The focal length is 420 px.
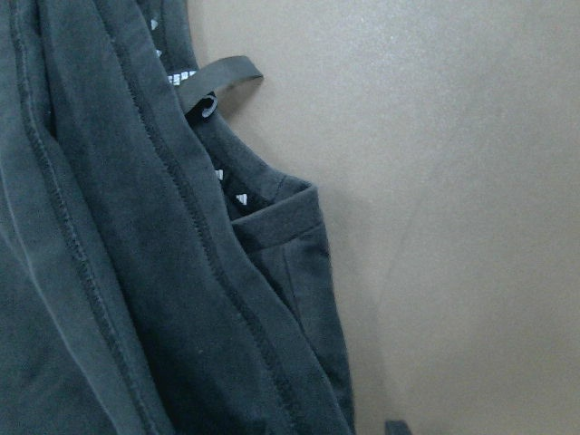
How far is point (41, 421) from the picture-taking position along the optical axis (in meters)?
0.173

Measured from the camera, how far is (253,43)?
0.685 ft

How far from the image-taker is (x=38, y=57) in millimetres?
223

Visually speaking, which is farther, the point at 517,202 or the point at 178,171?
the point at 178,171

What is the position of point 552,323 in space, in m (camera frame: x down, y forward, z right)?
(0.038, 0.148, 0.092)

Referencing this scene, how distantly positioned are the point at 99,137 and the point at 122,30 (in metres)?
0.062

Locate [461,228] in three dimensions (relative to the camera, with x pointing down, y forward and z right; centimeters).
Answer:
(0.5, 16.3, 6.6)

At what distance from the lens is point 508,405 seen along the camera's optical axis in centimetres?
14.6

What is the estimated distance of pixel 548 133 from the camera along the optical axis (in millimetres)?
162

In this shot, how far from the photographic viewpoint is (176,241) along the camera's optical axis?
7.03 inches

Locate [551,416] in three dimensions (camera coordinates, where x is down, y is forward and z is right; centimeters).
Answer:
(6.8, 14.2, 8.8)

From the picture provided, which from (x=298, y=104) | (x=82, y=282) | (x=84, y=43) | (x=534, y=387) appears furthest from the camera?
(x=84, y=43)

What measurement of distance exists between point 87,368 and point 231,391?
0.057 m

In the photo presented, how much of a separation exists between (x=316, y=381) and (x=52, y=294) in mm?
112

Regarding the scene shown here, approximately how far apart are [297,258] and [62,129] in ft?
0.459

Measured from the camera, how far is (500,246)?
0.158 m

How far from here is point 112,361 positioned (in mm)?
159

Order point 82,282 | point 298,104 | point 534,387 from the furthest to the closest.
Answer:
point 298,104
point 82,282
point 534,387

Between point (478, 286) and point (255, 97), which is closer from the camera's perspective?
point (478, 286)

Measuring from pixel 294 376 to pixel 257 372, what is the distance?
0.57 inches

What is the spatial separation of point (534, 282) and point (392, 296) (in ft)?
0.166

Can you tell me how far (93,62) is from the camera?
21.6 cm
